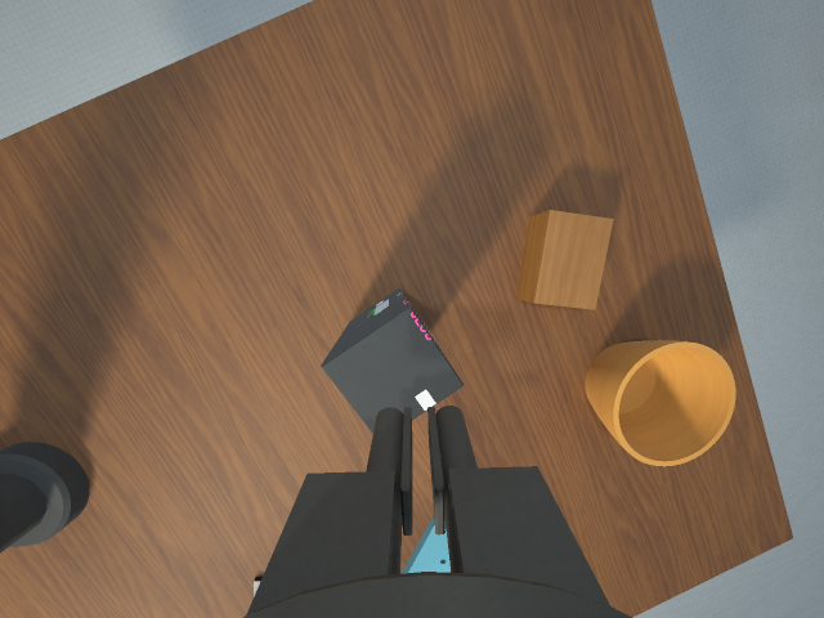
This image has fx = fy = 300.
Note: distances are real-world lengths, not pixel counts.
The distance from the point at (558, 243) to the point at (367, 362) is 7.5 inches.
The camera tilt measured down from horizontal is 80 degrees.
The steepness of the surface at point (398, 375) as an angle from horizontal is 0 degrees.
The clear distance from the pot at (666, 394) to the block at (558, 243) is 1.9 inches.
